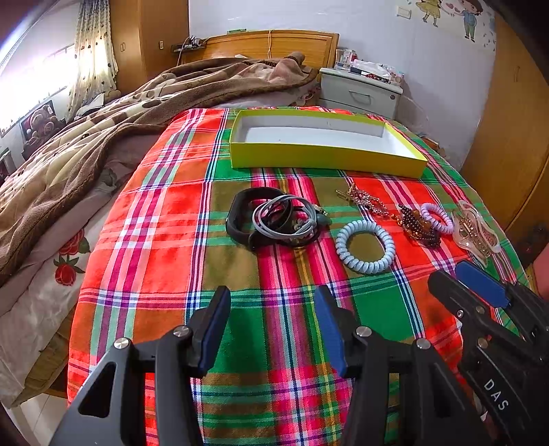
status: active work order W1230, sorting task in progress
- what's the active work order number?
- W1230
- Pick the nearer of the plaid cloth seen at (161, 240) and the white nightstand seen at (360, 91). Use a full sentence.
- Measured from the camera, the closer of the plaid cloth seen at (161, 240) and the white nightstand seen at (360, 91) is the plaid cloth.
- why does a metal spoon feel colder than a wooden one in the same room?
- metal conducts heat away from your hand faster than wood does.
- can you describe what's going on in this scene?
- a bedroom with a small table covered in a checked cloth, with hair ties, clips and an open box laid out on it. black gripper fingers reach in from the bottom and right edges, and there's a bed and a small cabinet behind.
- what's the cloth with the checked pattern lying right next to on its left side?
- a bed with a brown blanket
- depth check: the empty yellow box seen at (323, 160) vs the gold rhinestone clip seen at (365, 201), which is farther
Use a full sentence.
- Ranking the empty yellow box seen at (323, 160) and the gold rhinestone clip seen at (365, 201) by depth, the farther comes out as the empty yellow box.
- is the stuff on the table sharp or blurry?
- pretty sharp
